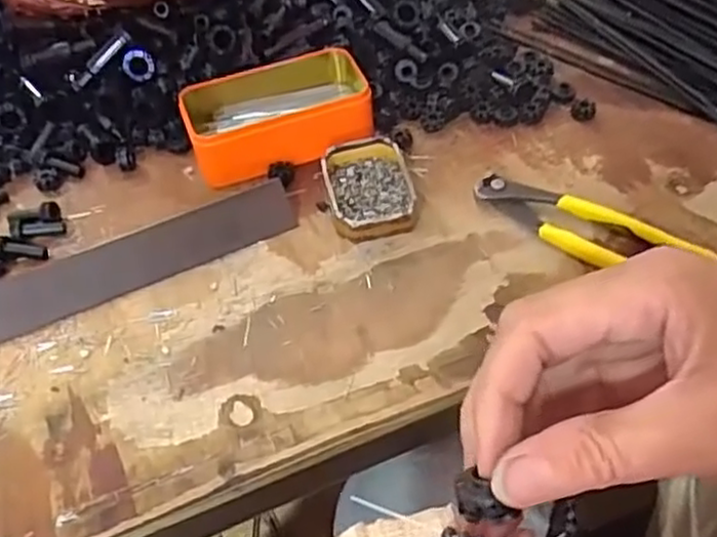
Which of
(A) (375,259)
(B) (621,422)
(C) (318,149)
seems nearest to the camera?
(B) (621,422)

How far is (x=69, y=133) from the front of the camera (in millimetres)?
597

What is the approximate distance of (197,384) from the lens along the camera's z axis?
459mm

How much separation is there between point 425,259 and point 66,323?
24.8cm

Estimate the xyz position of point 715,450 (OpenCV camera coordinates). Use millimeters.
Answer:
(95, 48, 195)

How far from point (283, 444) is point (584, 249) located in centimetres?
23.5

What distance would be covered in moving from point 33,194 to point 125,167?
2.91 inches

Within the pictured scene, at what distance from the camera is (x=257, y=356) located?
1.541 feet

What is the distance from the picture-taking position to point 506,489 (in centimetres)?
20.4

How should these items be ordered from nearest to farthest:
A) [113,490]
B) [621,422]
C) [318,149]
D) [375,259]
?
[621,422] → [113,490] → [375,259] → [318,149]

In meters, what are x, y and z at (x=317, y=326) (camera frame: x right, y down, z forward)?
(-0.027, 0.038, 0.476)

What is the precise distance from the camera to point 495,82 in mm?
594

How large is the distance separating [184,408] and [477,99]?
1.083 feet

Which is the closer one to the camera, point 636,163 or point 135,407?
point 135,407

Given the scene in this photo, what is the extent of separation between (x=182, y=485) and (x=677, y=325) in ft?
0.99

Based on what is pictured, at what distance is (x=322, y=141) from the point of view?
22.66 inches

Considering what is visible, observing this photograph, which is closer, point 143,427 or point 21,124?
point 143,427

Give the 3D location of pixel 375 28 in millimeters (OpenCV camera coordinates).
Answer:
(15, -202, 615)

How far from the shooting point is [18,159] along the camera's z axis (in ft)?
1.93

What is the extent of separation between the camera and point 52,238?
542 millimetres

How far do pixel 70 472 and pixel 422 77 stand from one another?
396 millimetres

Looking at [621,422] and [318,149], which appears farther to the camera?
[318,149]

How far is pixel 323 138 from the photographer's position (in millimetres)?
575
